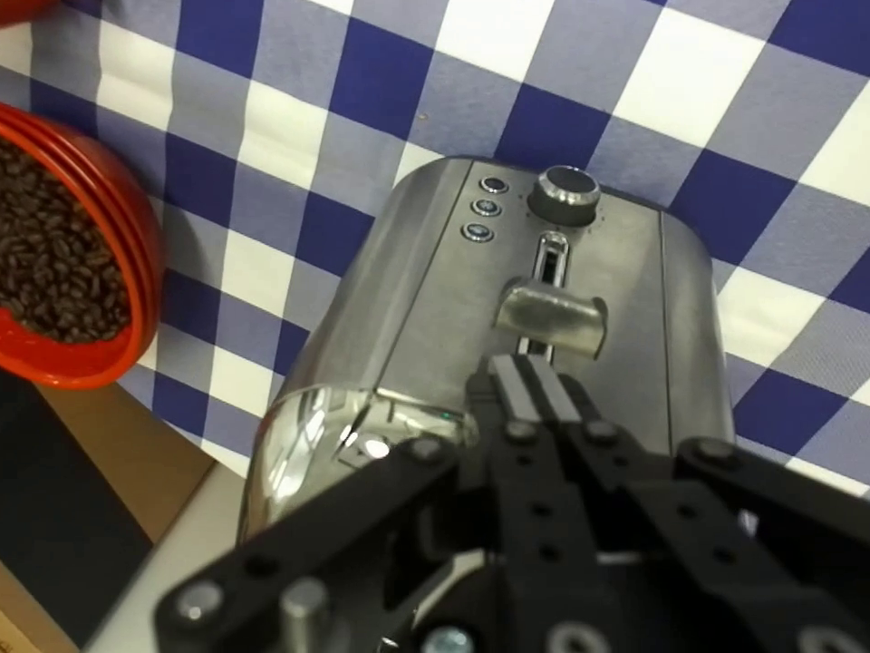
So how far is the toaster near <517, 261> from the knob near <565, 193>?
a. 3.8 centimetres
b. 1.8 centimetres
a
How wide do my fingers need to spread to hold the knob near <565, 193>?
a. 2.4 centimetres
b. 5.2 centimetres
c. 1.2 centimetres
a
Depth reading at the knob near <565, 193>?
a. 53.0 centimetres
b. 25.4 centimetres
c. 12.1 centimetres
b
